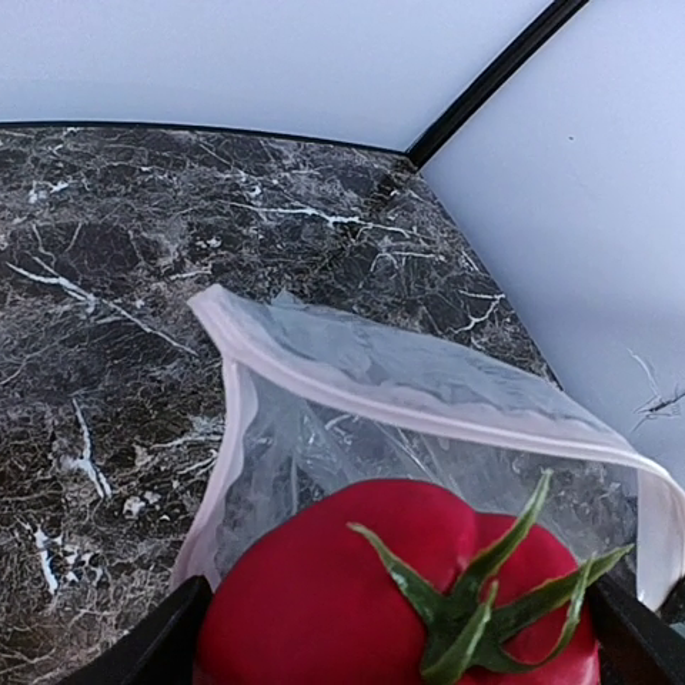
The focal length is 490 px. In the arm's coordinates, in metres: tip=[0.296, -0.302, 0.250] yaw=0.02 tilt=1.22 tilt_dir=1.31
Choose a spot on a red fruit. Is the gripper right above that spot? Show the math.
Red fruit: at (310, 607)
Going straight down, the gripper lands at: (397, 603)
Error right in the picture ≈ -0.028 m
Error up in the picture ≈ -0.005 m
Picture right, in the arm's axes = (cos(yaw), sin(yaw)) = (cos(0.02), sin(0.02)) = (1.000, 0.020)
Picture up, in the arm's axes = (-sin(yaw), cos(yaw)) = (-0.020, 1.000)
Move = error right × picture right + error up × picture up = -0.028 × (1.000, 0.020) + (-0.005) × (-0.020, 1.000) = (-0.028, -0.006) m
Target = tip + move = (0.296, -0.302) + (-0.028, -0.006) = (0.268, -0.308) m
Distance to move = √((-0.028)² + (-0.006)²) = 0.029 m
Lined up (within 0.02 m)? 0.029 ≥ 0.02, so no
